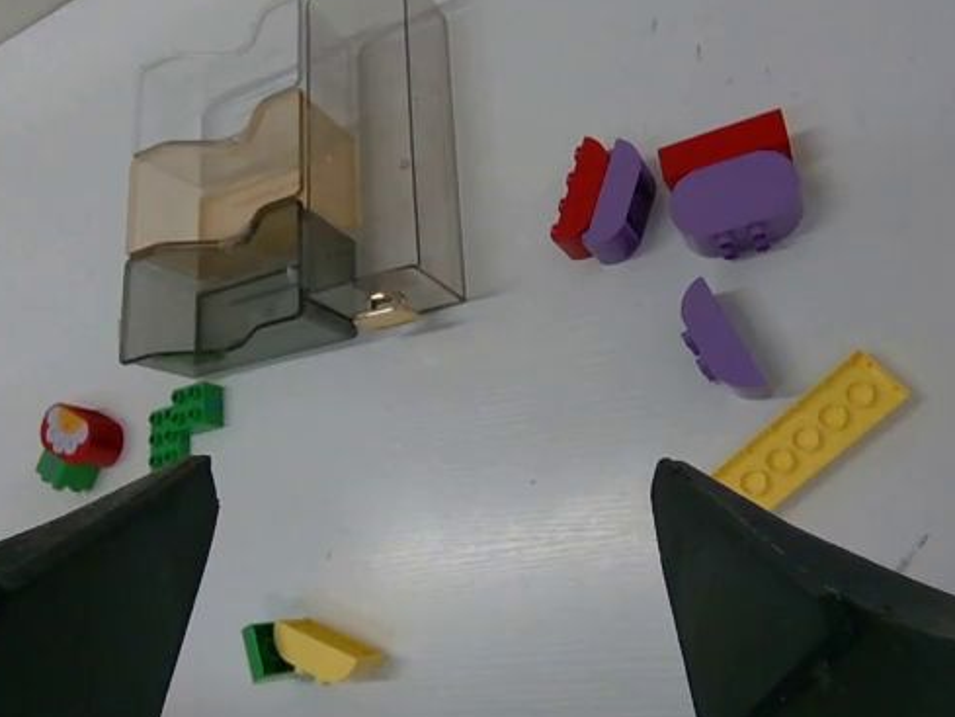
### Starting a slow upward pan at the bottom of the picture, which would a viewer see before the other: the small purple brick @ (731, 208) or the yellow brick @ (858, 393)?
the yellow brick

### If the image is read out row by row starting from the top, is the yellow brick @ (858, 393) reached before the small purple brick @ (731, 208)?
no

